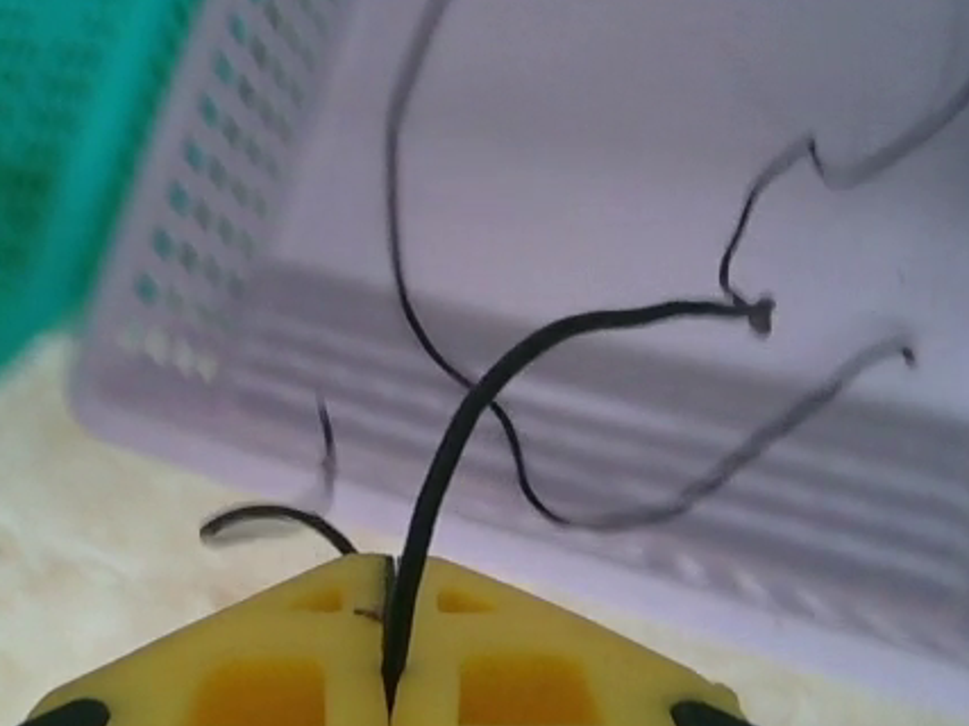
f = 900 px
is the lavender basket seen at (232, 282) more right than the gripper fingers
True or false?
false

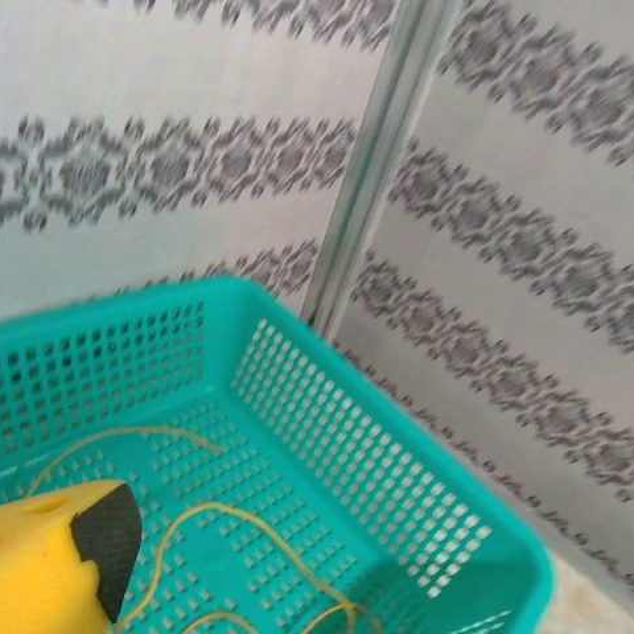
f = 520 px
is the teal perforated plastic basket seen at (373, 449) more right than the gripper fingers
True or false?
false

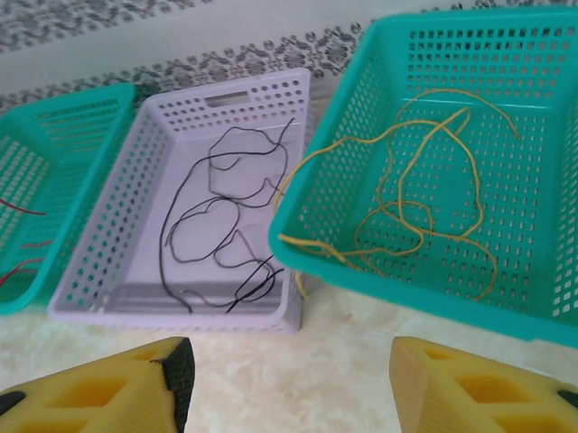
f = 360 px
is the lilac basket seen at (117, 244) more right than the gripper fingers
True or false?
false

